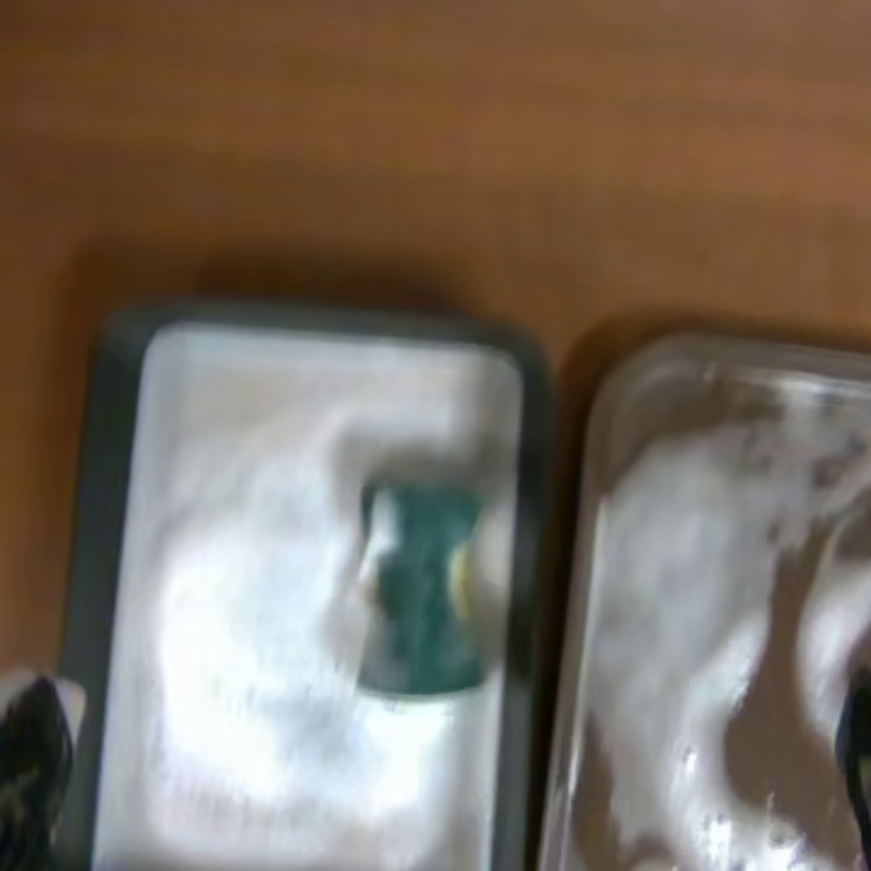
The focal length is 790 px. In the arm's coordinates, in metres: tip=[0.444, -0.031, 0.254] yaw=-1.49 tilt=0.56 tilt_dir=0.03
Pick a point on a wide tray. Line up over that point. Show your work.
Wide tray: at (591, 608)
Where the gripper would land: (435, 577)
Error right in the picture ≈ 0.070 m
Error up in the picture ≈ -0.016 m
Picture right, in the arm's axes = (cos(yaw), sin(yaw)) = (cos(-1.49), sin(-1.49)) = (0.081, -0.997)
Picture up, in the arm's axes = (-sin(yaw), cos(yaw)) = (0.997, 0.081)
Move = error right × picture right + error up × picture up = 0.070 × (0.081, -0.997) + (-0.016) × (0.997, 0.081) = (-0.010, -0.071) m
Goal = tip + move = (0.444, -0.031) + (-0.010, -0.071) = (0.434, -0.102) m
Distance to move = √((-0.010)² + (-0.071)²) = 0.072 m
Lined up already (within 0.02 m)? 0.072 ≥ 0.02, so no
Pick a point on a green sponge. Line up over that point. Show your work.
Green sponge: at (422, 589)
Where the gripper would land: (435, 577)
Error right in the picture ≈ -0.005 m
Error up in the picture ≈ -0.005 m
Picture right, in the arm's axes = (cos(yaw), sin(yaw)) = (cos(-1.49), sin(-1.49)) = (0.081, -0.997)
Picture up, in the arm's axes = (-sin(yaw), cos(yaw)) = (0.997, 0.081)
Move = error right × picture right + error up × picture up = -0.005 × (0.081, -0.997) + (-0.005) × (0.997, 0.081) = (-0.005, 0.005) m
Goal = tip + move = (0.444, -0.031) + (-0.005, 0.005) = (0.439, -0.026) m
Distance to move = √((-0.005)² + 0.005²) = 0.007 m
Lined up already (within 0.02 m)? 0.007 < 0.02, so yes
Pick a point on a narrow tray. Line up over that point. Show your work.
Narrow tray: at (100, 608)
Where the gripper would land: (435, 577)
Error right in the picture ≈ -0.145 m
Error up in the picture ≈ -0.016 m
Picture right, in the arm's axes = (cos(yaw), sin(yaw)) = (cos(-1.49), sin(-1.49)) = (0.081, -0.997)
Picture up, in the arm's axes = (-sin(yaw), cos(yaw)) = (0.997, 0.081)
Move = error right × picture right + error up × picture up = -0.145 × (0.081, -0.997) + (-0.016) × (0.997, 0.081) = (-0.028, 0.143) m
Goal = tip + move = (0.444, -0.031) + (-0.028, 0.143) = (0.416, 0.112) m
Distance to move = √((-0.028)² + 0.143²) = 0.146 m
Lined up already (within 0.02 m)? 0.146 ≥ 0.02, so no
